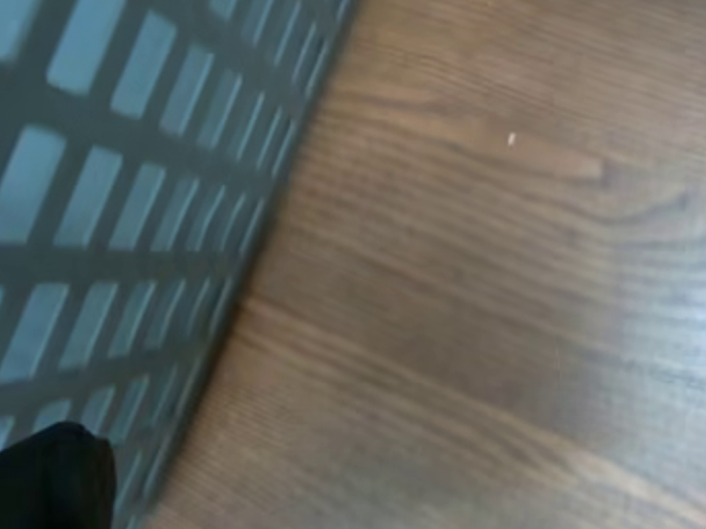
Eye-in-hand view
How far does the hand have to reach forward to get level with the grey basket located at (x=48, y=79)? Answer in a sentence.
To be level with the grey basket located at (x=48, y=79), the gripper must still advance 2.7 inches.
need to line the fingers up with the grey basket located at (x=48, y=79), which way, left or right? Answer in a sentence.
Aligning the TCP with the grey basket located at (x=48, y=79) requires a shift to the left.
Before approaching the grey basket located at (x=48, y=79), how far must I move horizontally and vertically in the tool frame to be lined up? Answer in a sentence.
The in-plane displacement from the gripper axis to the grey basket located at (x=48, y=79) amounts to 3.1 inches left and 1.5 inches up.
